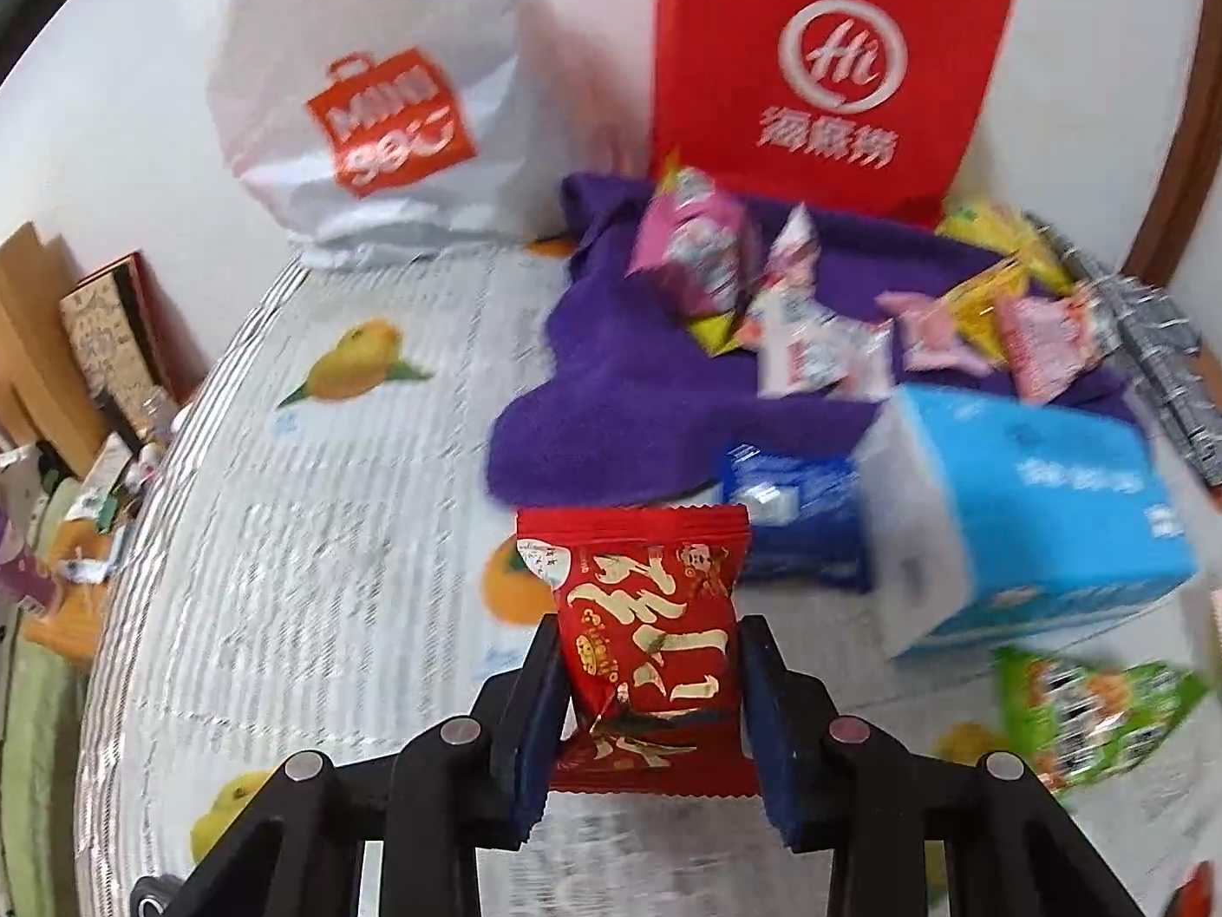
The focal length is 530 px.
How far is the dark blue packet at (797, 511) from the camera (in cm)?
19.6
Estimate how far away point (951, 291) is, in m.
0.303
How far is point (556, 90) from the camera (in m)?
0.243
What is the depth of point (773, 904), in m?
0.119
